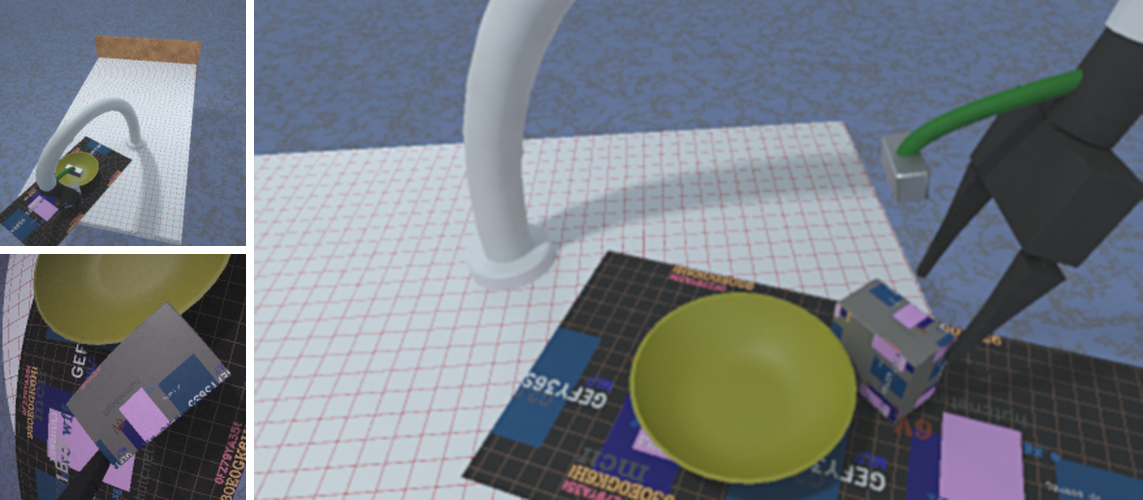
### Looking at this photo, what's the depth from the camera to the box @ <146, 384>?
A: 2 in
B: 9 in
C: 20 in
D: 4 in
D

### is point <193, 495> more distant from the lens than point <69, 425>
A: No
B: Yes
A

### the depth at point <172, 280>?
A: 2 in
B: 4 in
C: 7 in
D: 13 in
C

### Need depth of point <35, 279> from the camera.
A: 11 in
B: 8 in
B

